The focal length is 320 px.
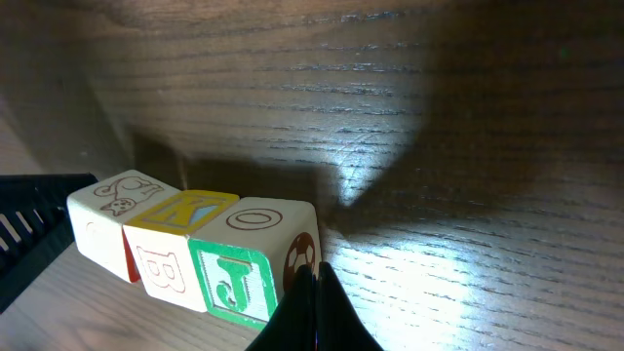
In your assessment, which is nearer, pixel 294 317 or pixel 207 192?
pixel 294 317

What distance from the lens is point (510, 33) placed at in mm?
67

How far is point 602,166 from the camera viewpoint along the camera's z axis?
0.068 metres

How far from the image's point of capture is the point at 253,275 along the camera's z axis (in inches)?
3.33

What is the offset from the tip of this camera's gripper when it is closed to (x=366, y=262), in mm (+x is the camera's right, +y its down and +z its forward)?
(19, -5, 10)

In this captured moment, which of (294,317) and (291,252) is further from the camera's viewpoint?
(291,252)

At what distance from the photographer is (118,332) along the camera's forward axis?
0.713 feet

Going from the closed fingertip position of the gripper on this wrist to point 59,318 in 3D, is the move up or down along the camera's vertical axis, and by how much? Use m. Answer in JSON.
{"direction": "down", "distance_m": 0.084}

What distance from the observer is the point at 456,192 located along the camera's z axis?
84 mm

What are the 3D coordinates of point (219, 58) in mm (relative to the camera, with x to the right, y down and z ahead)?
(-28, -37, 101)

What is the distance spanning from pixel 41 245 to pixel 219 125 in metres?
0.087

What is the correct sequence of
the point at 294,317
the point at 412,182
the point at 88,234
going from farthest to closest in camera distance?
the point at 88,234 → the point at 412,182 → the point at 294,317

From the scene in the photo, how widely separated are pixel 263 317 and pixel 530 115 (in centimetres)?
8.5

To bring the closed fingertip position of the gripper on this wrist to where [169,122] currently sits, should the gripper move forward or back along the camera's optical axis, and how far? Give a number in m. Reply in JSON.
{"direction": "forward", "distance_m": 0.026}

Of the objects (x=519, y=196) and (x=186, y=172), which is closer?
(x=519, y=196)

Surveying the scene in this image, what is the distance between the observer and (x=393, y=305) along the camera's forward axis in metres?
0.106

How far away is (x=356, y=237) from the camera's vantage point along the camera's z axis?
103 millimetres

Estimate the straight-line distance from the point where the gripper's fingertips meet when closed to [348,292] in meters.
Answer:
0.024

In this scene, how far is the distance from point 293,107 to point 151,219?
59 mm

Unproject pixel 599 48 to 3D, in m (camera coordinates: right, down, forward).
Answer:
(0.057, -0.025, 0.062)

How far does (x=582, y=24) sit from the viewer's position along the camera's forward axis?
0.203ft

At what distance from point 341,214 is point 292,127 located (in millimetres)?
32

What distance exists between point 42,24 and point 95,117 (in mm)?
42

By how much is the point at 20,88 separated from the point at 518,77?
0.694 ft

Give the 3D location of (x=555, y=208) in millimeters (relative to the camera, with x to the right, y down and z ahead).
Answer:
(59, 8, 75)

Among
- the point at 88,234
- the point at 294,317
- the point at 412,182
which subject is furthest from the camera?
the point at 88,234

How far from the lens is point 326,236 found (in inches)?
4.24
